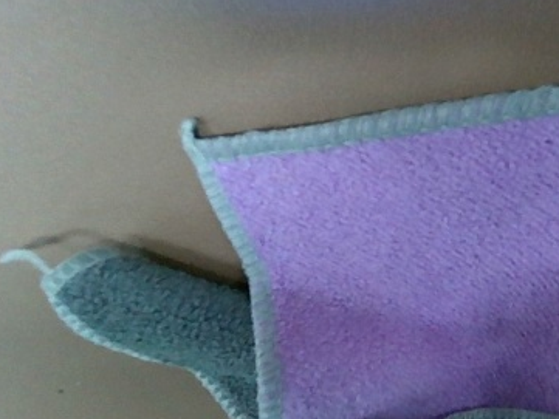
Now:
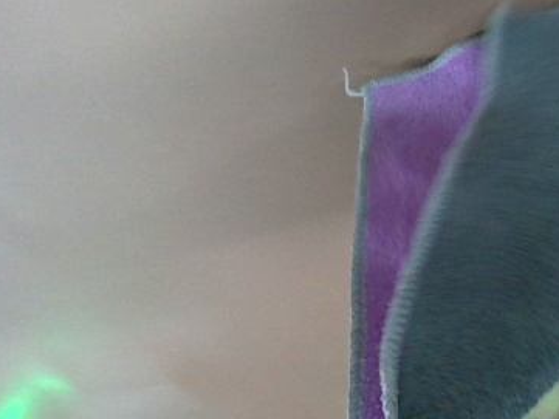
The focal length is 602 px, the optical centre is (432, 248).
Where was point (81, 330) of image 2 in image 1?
out of view
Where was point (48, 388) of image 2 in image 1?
out of view
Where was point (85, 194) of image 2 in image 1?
out of view
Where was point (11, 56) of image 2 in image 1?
out of view
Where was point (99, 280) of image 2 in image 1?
out of view
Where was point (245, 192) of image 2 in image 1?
out of view
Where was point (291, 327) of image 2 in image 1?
out of view
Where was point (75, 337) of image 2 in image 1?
out of view
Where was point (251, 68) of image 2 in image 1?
out of view
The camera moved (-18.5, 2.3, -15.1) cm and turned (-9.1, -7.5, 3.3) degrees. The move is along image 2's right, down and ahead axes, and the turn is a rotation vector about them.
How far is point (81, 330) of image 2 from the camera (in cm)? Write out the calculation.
Same point in image 1: out of view, so can't triangulate
Estimated depth ≈ 59.7 cm
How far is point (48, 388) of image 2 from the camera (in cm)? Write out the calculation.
Same point in image 1: out of view, so can't triangulate
Estimated depth ≈ 73.7 cm
